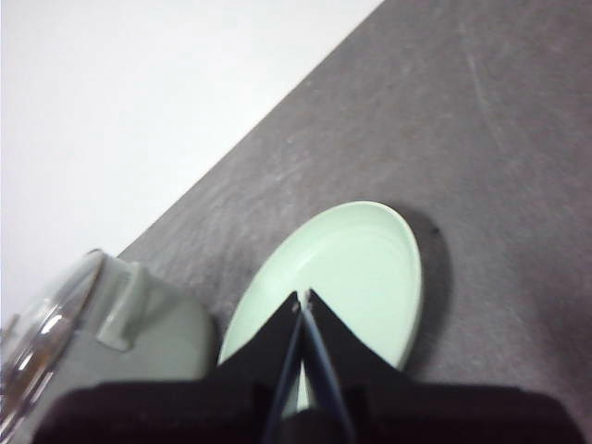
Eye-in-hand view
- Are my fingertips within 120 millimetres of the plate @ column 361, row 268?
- nope
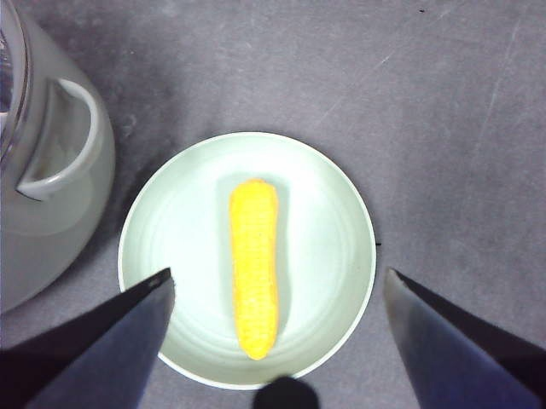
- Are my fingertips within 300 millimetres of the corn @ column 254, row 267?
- yep
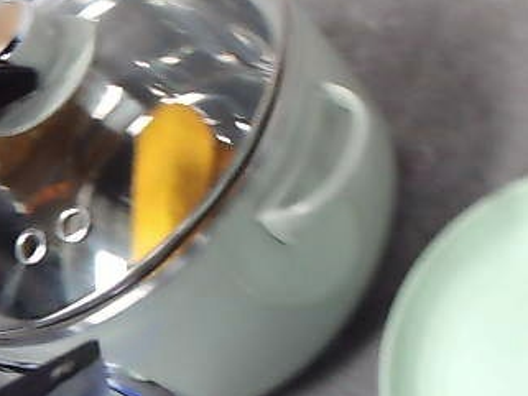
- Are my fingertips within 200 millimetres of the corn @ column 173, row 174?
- nope
